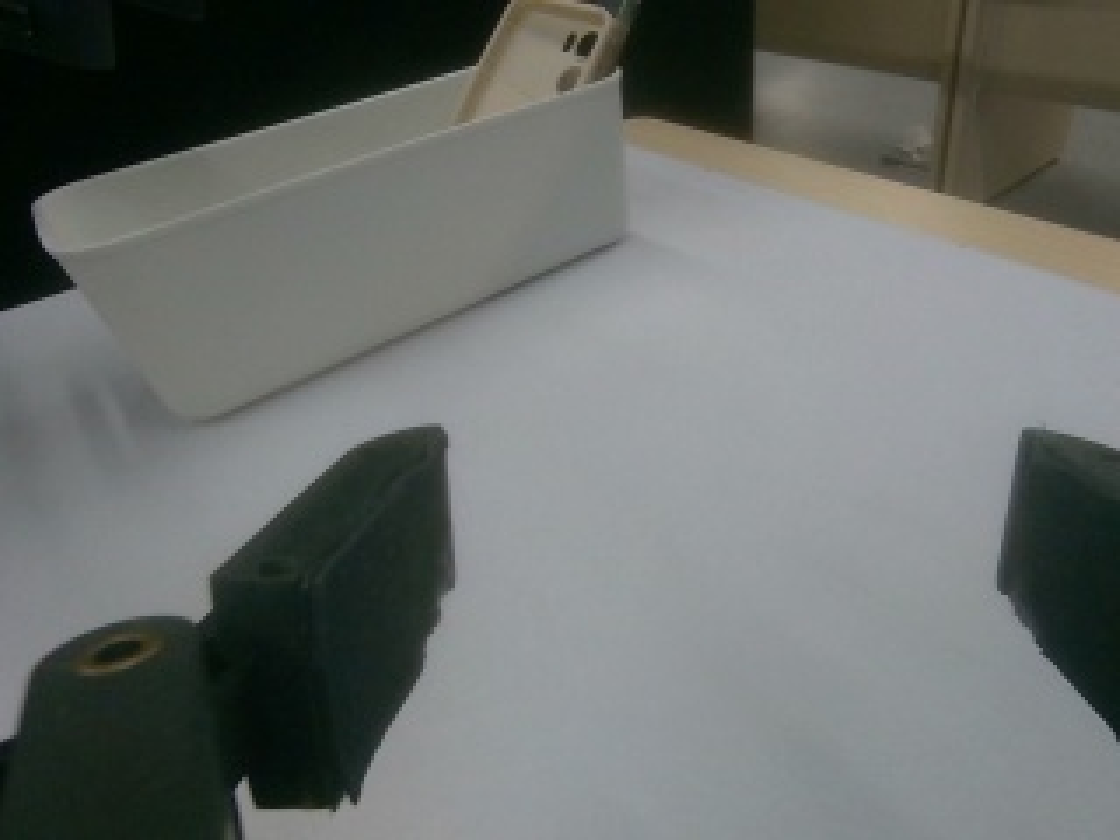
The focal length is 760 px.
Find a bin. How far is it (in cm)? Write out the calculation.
Pixel: (337, 225)
Opposite edges: (102, 317), (620, 103)
Size in pixels = √((620 - 102)² + (317 - 103)²) = 560 px
Actual size ≈ 26.1 cm
Depth = focal length × actual size / size in pixels = 760 × 26.1 / 560 = 35.4 cm
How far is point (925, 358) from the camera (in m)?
0.338
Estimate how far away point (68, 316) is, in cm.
45.0
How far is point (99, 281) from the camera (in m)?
0.299
